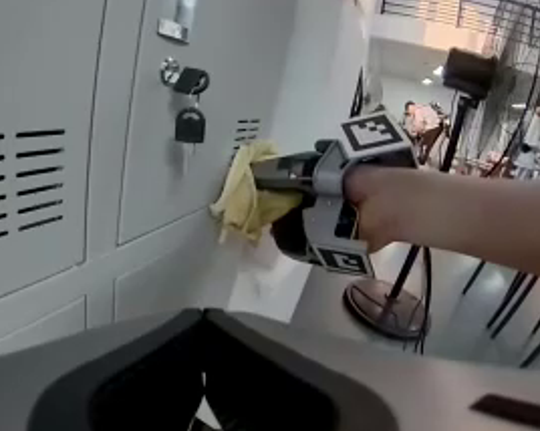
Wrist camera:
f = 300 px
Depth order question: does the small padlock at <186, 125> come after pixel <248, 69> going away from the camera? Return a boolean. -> false
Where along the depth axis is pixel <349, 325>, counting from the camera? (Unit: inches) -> about 50.9 in
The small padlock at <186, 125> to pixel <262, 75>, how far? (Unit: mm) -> about 205 mm
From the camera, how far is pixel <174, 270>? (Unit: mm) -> about 330 mm
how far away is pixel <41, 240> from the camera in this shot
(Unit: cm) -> about 15.4 cm
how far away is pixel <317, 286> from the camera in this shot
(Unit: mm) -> about 1524 mm
